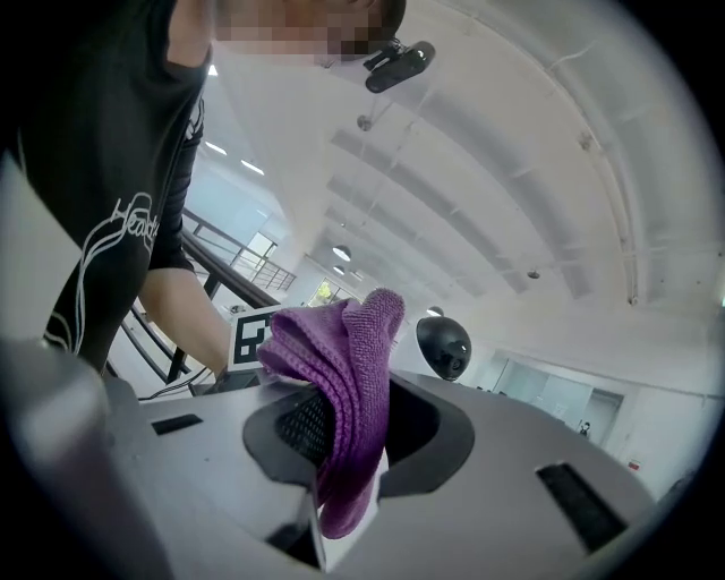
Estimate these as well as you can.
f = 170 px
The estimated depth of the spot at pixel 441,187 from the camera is 2.704m.
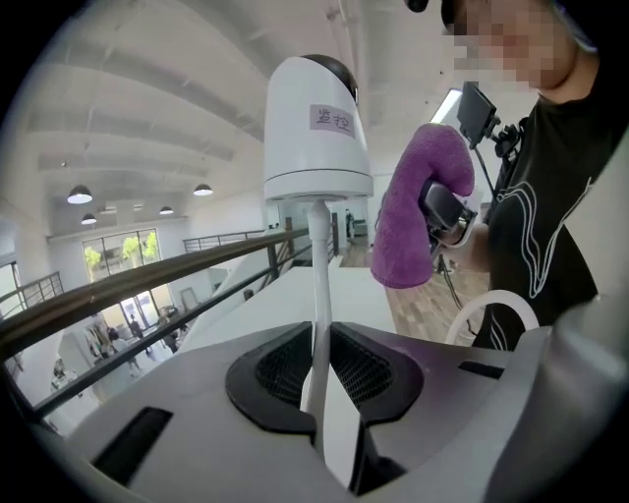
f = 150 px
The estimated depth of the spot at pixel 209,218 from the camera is 5.480m.
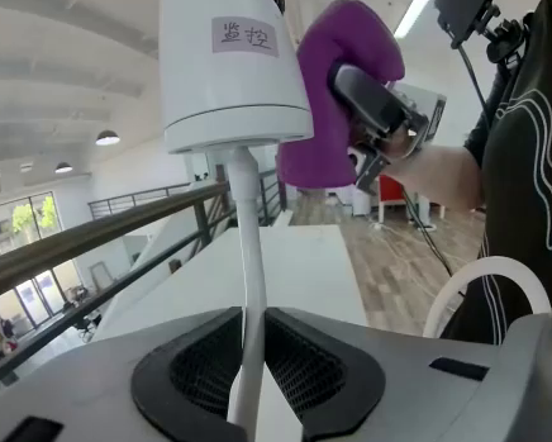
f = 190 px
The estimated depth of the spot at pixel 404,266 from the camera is 2.053m.
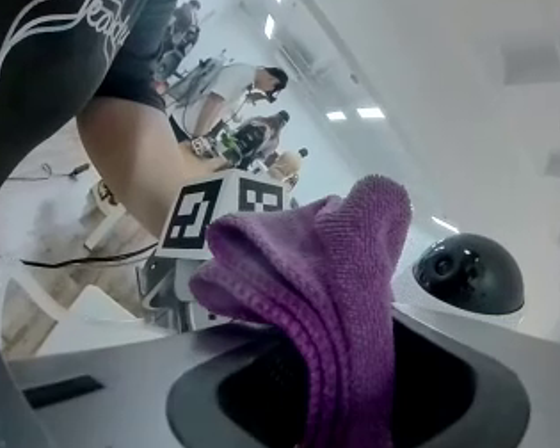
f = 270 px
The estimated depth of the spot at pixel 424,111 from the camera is 2.226m.
